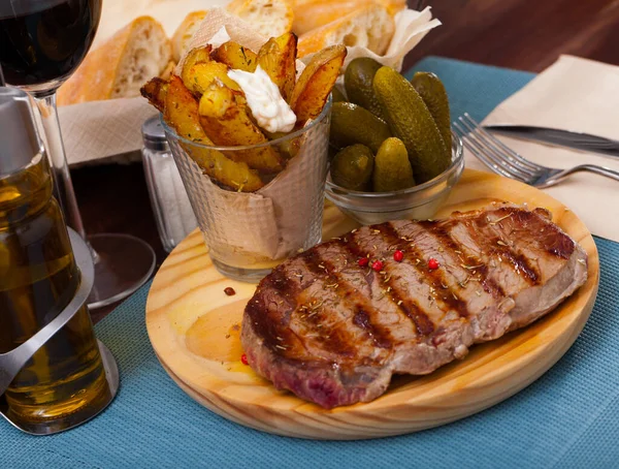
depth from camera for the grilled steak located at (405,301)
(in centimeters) Approximately 67.6 cm.
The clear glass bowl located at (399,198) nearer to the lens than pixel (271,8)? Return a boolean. true
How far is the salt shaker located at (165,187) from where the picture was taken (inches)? Around 32.9 in.
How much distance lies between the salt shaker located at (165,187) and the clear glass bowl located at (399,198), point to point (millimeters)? 160 mm or so.
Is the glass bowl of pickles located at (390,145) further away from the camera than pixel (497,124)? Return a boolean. false
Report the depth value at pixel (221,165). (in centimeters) I'd estimate 71.8 cm.
